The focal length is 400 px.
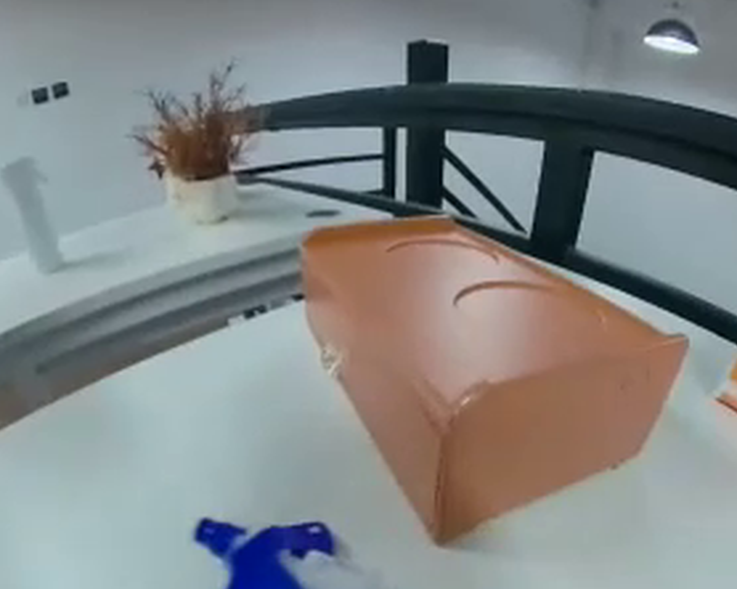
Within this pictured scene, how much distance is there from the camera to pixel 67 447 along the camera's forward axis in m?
0.25

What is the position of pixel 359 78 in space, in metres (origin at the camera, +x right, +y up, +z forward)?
(-0.092, 1.930, 3.664)

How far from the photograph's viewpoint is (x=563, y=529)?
0.17 m

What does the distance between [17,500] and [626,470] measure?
1.347 ft

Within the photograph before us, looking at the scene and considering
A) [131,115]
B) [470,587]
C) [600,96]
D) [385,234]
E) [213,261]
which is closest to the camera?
[470,587]

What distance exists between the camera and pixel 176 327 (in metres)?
0.64

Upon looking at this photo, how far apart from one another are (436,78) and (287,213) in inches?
72.50

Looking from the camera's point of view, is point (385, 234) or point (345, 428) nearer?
point (345, 428)

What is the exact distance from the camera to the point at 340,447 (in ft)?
0.80

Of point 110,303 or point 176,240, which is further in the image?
point 176,240

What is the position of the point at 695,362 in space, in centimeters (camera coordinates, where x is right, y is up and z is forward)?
(32.1, -4.3, 32.9)

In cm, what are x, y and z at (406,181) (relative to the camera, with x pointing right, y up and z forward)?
(22.8, 69.5, 257.2)

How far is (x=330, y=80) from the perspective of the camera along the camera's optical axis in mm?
3512

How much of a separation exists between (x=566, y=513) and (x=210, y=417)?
24.6cm

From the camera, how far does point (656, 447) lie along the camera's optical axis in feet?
0.75

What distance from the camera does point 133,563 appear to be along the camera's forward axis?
16.4cm

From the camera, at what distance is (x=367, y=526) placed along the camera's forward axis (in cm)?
18.5

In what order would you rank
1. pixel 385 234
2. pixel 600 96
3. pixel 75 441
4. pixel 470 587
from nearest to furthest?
1. pixel 470 587
2. pixel 75 441
3. pixel 385 234
4. pixel 600 96

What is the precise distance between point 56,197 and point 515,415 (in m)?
3.34

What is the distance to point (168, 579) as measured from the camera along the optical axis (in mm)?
156

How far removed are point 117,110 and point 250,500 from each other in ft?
10.73

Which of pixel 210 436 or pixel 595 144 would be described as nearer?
pixel 210 436

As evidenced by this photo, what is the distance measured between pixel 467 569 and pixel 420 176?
8.210 ft
